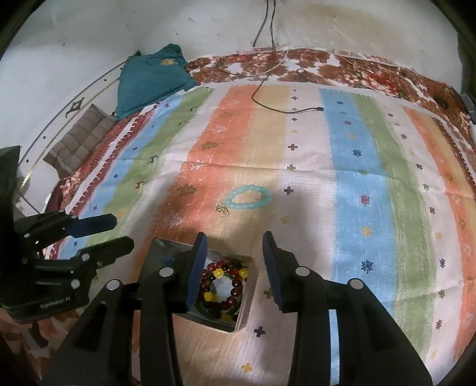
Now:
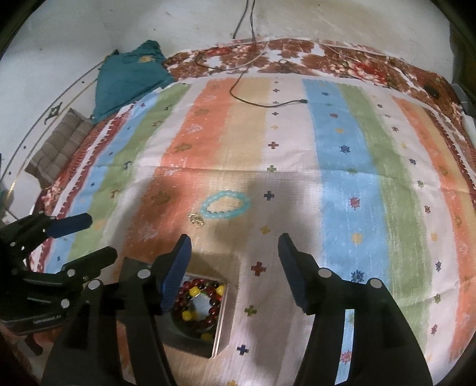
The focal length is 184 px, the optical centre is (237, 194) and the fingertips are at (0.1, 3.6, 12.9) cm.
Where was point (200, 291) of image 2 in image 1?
[223, 273]
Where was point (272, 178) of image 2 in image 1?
[292, 175]
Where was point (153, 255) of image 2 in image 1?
[178, 241]
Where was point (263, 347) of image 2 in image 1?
[279, 329]
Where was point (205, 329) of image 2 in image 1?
[225, 310]
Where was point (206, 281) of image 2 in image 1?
[230, 263]
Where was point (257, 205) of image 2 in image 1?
[278, 198]
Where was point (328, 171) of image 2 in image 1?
[342, 171]
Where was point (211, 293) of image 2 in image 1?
[233, 275]
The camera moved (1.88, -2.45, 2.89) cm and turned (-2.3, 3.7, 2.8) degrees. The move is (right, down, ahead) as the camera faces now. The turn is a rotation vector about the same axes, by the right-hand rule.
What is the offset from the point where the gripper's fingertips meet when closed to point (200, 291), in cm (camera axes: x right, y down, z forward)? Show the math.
Match in image 1: (223, 273)
Lens distortion: too large to triangulate
Depth by eye ≈ 20.8 cm
Right of the camera ≈ -4.8 cm
Down from the camera ≈ 12.5 cm
Offset = (right, down, depth) - fingertips = (-4.8, 12.5, 20.8) - (0.1, 3.6, 12.9) = (-4.9, 8.9, 7.9) cm
Between the fingers? no
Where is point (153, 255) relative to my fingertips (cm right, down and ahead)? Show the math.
Match in image 1: (178, 241)
Lens distortion: too large to triangulate
Depth by eye ≈ 25.5 cm
Right of the camera ≈ -13.1 cm
Down from the camera ≈ 9.6 cm
Offset = (right, down, depth) - fingertips = (-13.1, 9.6, 25.5) - (0.1, 3.6, 12.9) = (-13.2, 6.0, 12.6) cm
Between the fingers? no
